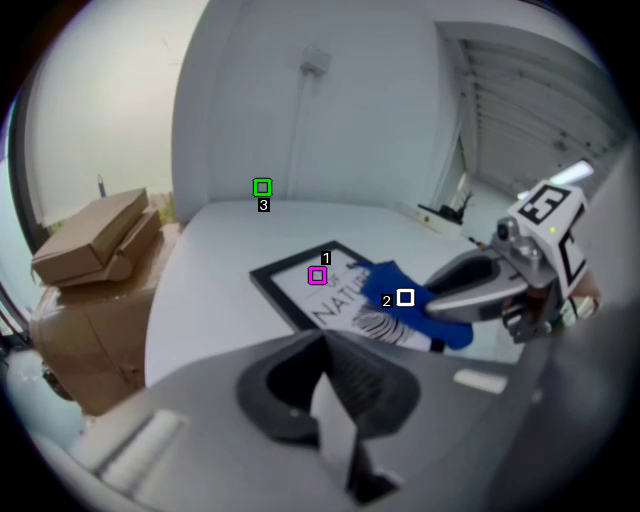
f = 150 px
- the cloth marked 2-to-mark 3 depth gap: 29.8 centimetres
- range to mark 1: 17.9 centimetres
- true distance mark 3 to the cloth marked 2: 47.8 centimetres
